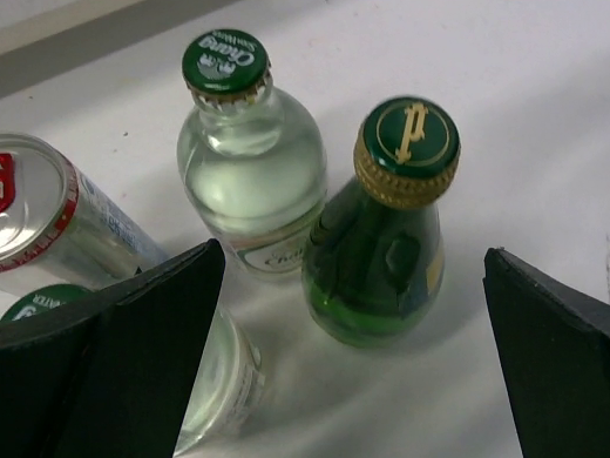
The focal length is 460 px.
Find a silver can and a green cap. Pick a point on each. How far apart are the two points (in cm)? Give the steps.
Silver can: at (49, 210), depth: about 15.9 cm
Green cap: at (226, 60), depth: about 14.5 cm
Gap across the image: about 8.2 cm
Depth gap = 15.9 - 14.5 = 1.4 cm
Total distance = sqrt(gap across the image^2 + depth gap^2) = sqrt(8.2^2 + 1.4^2) = 8.3 cm
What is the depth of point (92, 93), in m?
0.332
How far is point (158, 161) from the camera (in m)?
0.314
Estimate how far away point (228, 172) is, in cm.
17.3
